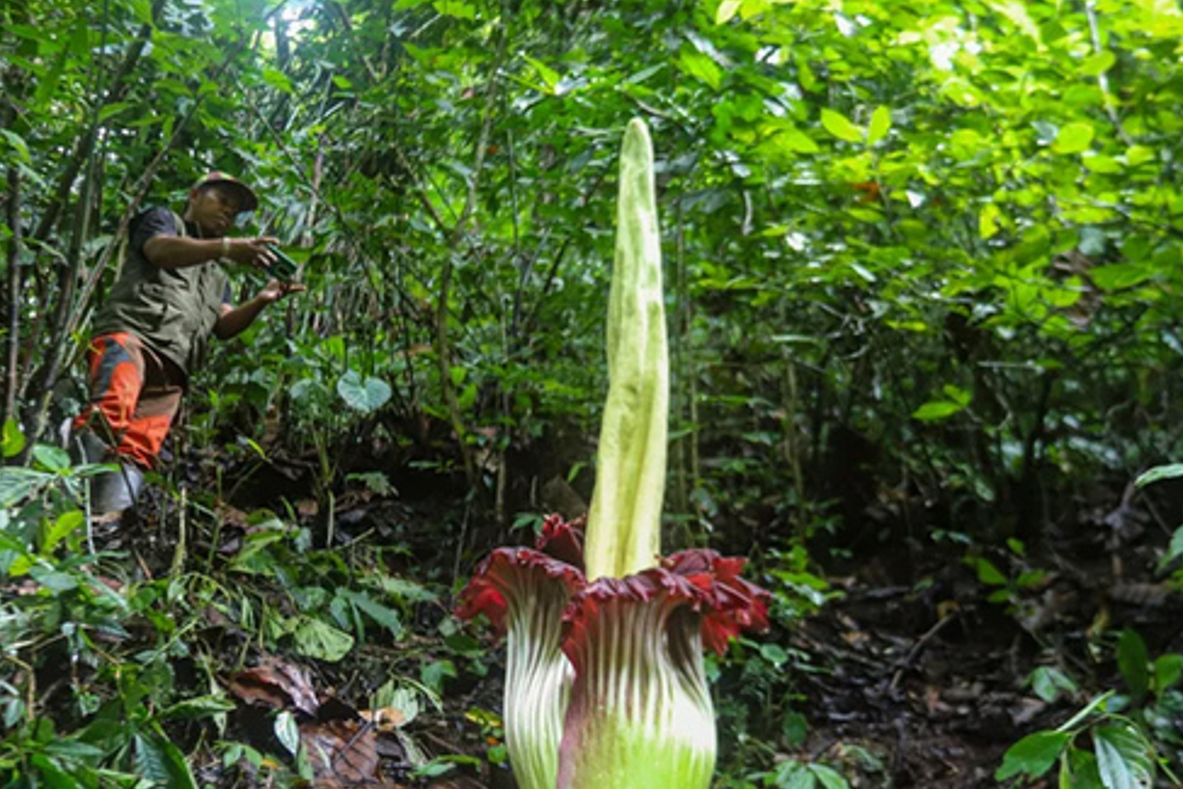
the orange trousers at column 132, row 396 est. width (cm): 39.0
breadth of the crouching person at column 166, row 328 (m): 0.526
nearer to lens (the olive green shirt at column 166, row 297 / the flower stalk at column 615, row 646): flower stalk
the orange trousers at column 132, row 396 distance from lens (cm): 397.9
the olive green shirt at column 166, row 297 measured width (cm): 55.6
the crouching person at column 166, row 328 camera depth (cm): 442.1
